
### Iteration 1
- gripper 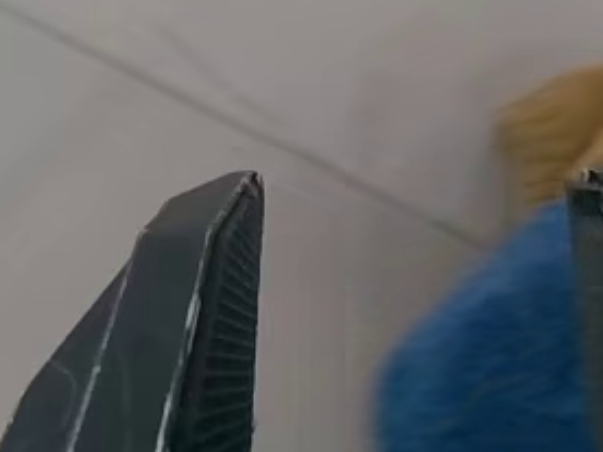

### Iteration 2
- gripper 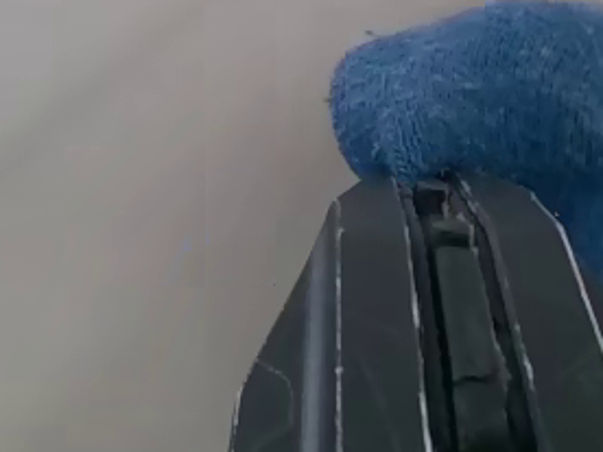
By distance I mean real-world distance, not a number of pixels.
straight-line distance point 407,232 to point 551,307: 1.4 cm
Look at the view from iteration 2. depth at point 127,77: 16.4 cm
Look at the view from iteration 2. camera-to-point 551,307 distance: 6.7 cm
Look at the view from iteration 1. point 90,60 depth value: 22.3 cm
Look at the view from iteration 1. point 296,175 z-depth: 20.7 cm
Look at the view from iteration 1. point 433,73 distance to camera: 22.4 cm
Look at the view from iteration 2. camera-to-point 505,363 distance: 6.5 cm
